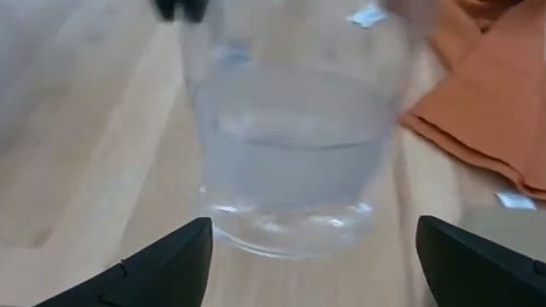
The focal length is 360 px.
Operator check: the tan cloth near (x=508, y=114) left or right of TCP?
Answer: right
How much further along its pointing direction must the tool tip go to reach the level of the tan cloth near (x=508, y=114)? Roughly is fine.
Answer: 0.21 meters
